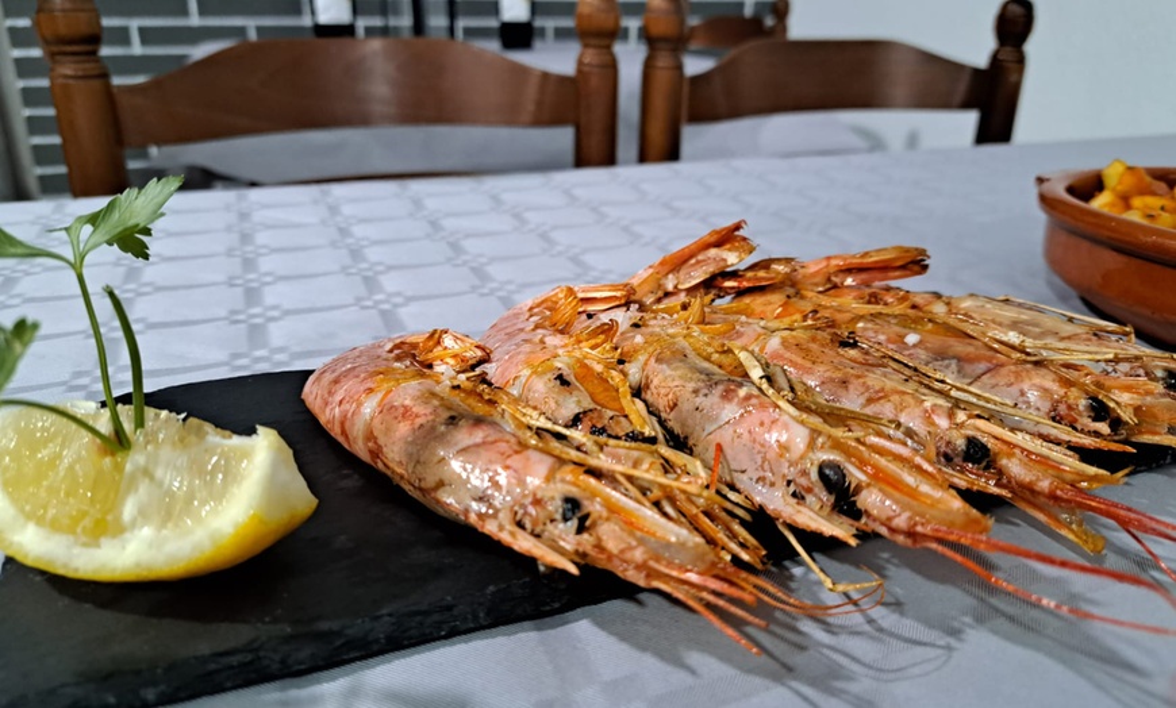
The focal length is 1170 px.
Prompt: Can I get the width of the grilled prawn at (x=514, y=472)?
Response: My estimate is 2.8 centimetres.

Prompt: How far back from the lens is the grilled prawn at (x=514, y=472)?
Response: Maybe 25.8 centimetres.

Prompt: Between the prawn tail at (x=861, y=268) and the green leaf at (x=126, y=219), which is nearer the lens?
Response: Closer: the green leaf

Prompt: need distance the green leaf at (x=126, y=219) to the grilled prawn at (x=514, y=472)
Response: Around 10.0 centimetres.

